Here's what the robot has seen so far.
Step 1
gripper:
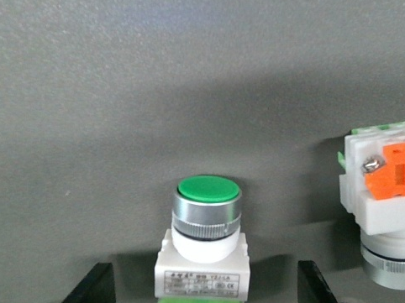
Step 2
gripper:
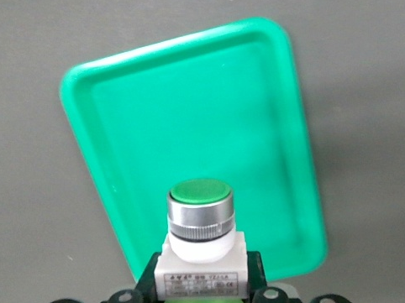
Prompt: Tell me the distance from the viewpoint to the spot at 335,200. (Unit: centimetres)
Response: About 42.2 cm

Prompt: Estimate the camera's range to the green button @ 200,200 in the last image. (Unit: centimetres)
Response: About 13.0 cm

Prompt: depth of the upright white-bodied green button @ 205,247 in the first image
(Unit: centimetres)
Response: About 12.2 cm

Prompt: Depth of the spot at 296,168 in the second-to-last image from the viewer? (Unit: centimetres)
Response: About 13.9 cm

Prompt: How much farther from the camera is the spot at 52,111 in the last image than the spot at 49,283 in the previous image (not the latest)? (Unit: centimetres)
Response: 25.9 cm

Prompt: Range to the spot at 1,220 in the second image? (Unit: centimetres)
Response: About 47.7 cm

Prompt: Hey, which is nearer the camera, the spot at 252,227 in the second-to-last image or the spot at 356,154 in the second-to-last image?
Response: The spot at 356,154 in the second-to-last image

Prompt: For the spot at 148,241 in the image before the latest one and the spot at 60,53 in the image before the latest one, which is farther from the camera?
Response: The spot at 148,241 in the image before the latest one

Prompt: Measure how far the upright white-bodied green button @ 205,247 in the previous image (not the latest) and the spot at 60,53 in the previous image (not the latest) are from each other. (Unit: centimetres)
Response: About 9.3 cm

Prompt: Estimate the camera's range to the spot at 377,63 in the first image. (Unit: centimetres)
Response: About 12.5 cm

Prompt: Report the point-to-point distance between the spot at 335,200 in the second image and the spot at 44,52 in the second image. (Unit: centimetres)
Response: About 40.8 cm

